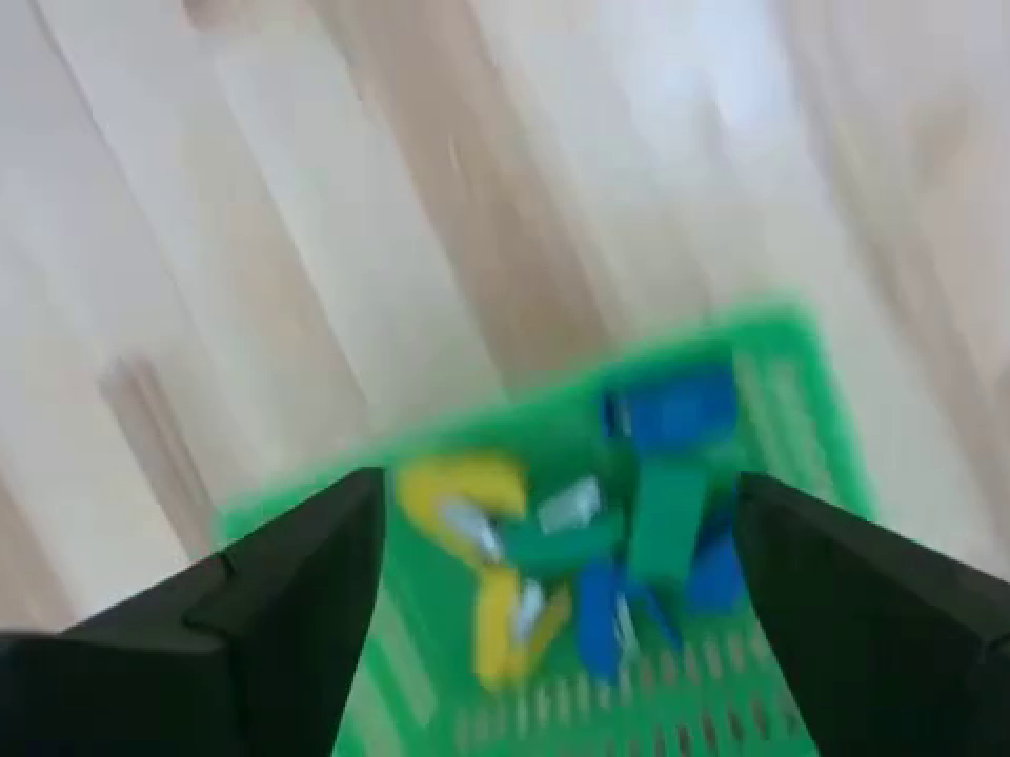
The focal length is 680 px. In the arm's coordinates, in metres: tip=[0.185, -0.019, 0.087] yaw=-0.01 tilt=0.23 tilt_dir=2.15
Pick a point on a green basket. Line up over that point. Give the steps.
Green basket: at (699, 701)
Spot straight below the gripper: (574, 385)
Error right in the picture ≈ 0.038 m
Error up in the picture ≈ -0.087 m
Picture right, in the arm's axes = (cos(yaw), sin(yaw)) = (cos(-0.01), sin(-0.01)) = (1.000, -0.010)
Picture up, in the arm's axes = (-sin(yaw), cos(yaw)) = (0.010, 1.000)
Move = error right × picture right + error up × picture up = 0.038 × (1.000, -0.010) + (-0.087) × (0.010, 1.000) = (0.037, -0.087) m
Target = tip + move = (0.185, -0.019) + (0.037, -0.087) = (0.222, -0.106) m
Length of the move = √(0.037² + (-0.087)²) = 0.095 m
Lined up already (within 0.02 m)? 0.095 ≥ 0.02, so no
